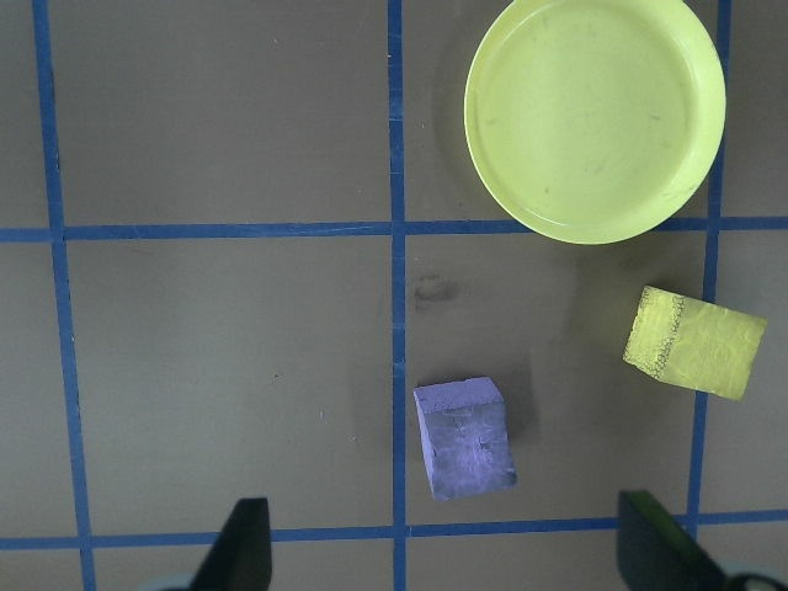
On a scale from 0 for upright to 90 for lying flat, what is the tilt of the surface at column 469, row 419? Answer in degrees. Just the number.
89

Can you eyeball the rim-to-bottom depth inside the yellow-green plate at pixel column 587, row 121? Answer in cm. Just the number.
1.5

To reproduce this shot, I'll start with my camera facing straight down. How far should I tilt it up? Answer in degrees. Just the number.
9

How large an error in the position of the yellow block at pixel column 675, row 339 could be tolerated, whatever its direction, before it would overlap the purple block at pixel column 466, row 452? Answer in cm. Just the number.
10.2

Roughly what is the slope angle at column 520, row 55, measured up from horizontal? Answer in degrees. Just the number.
5

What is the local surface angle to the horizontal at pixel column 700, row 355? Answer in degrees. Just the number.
1

